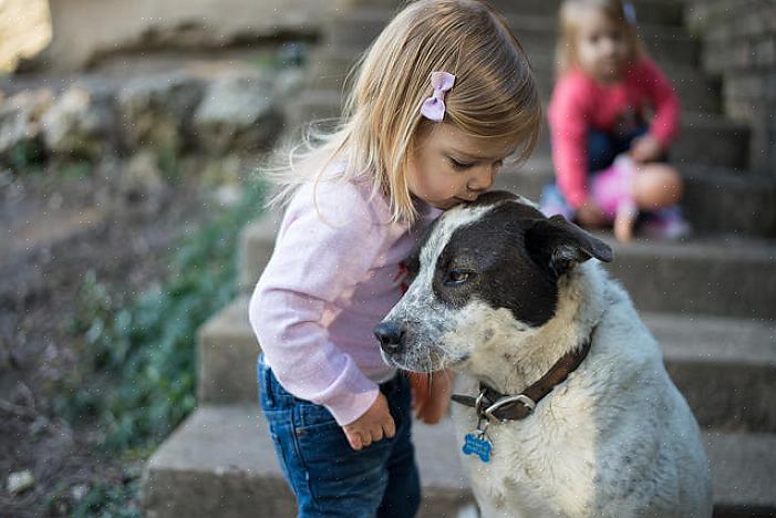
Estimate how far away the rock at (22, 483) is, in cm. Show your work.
Endpoints: (6, 481), (35, 481)
Physical size ≈ 11.1 cm
Size in the image = 35 - 6 = 29 px
Focal length ≈ 770 px
Depth = focal length · physical size / size in the image = 770 · 11.1 / 29 = 294.7 cm
